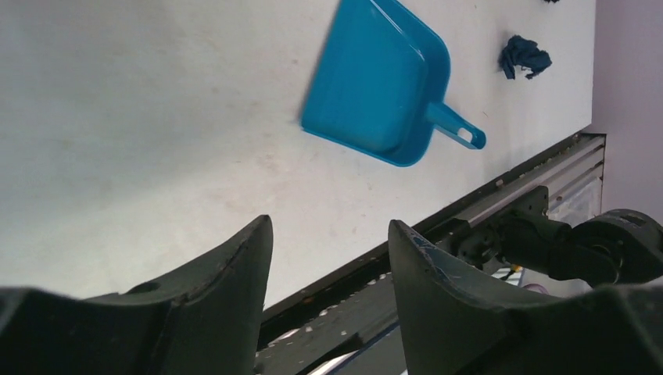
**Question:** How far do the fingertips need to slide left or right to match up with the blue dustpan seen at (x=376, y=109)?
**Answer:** right: 3.8 centimetres

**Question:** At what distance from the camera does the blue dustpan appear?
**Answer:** about 28.0 centimetres

